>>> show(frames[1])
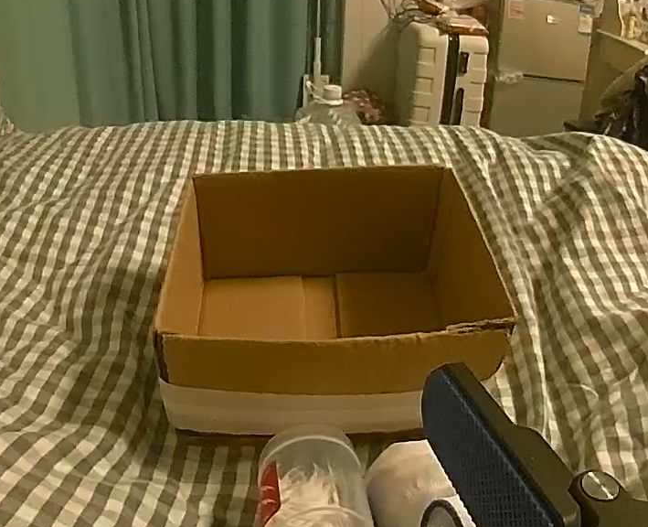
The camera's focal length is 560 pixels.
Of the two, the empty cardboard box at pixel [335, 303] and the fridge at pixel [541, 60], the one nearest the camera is the empty cardboard box.
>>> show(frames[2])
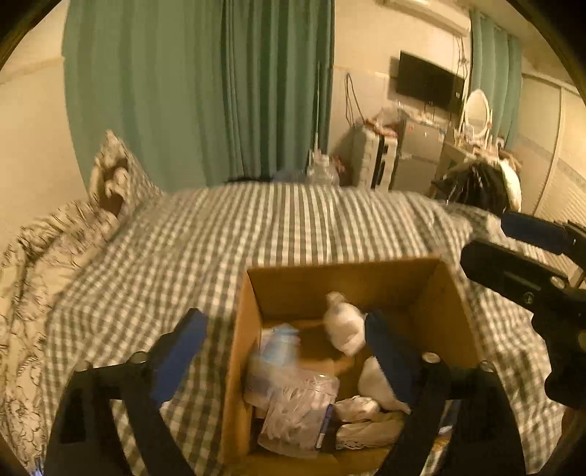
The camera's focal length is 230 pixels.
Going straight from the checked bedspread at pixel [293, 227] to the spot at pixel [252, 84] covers 1.833 m.
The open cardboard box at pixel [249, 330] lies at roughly 0.210 m from the camera.
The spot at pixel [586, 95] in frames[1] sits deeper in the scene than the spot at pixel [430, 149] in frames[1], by 1.286 m.
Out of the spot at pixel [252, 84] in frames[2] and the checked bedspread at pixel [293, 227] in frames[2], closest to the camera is the checked bedspread at pixel [293, 227] in frames[2].
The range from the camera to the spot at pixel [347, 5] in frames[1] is 2.139 m.
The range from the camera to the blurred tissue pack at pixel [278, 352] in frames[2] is 0.207 m.
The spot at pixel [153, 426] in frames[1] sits 0.371 m from the camera.
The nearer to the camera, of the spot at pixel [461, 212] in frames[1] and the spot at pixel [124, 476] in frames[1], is the spot at pixel [124, 476] in frames[1].
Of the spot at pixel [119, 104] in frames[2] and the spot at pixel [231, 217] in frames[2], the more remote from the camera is the spot at pixel [119, 104] in frames[2].
